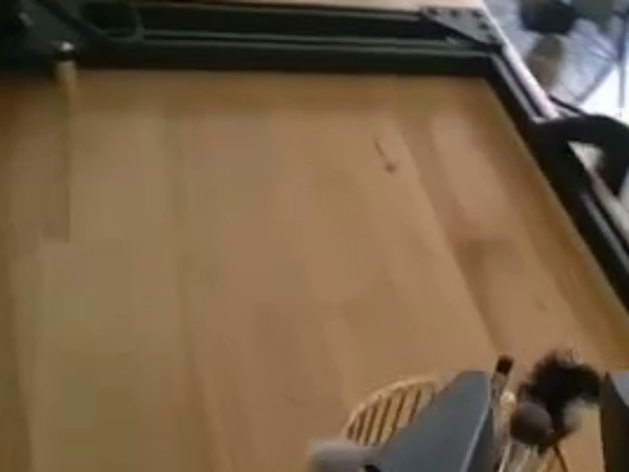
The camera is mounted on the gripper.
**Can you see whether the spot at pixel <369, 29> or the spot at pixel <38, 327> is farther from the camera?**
The spot at pixel <369, 29>.

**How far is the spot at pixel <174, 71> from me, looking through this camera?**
577 millimeters.

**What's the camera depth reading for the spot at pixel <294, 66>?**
595 millimeters.

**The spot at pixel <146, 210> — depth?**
468 millimeters.

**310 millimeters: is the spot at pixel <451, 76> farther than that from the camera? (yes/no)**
Yes.

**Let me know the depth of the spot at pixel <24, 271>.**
425 millimeters.

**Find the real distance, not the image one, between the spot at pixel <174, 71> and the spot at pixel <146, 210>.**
149 millimeters.

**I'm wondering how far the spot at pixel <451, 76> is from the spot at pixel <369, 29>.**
76 millimeters.

